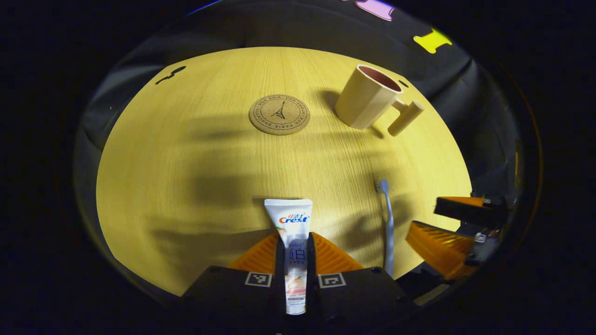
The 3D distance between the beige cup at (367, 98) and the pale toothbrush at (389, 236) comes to 214 millimetres.
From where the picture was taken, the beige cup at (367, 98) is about 161 millimetres away.
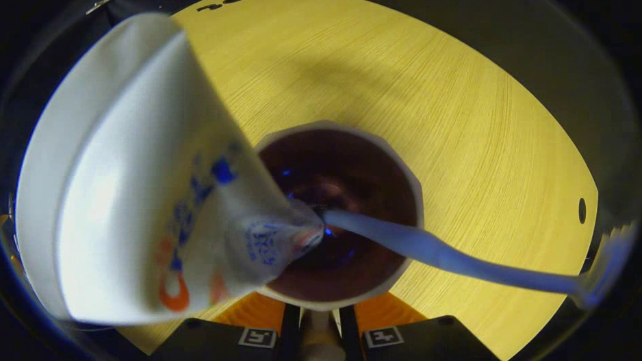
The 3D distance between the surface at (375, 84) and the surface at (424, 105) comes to 56 millimetres.
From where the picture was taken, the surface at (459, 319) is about 134 millimetres away.
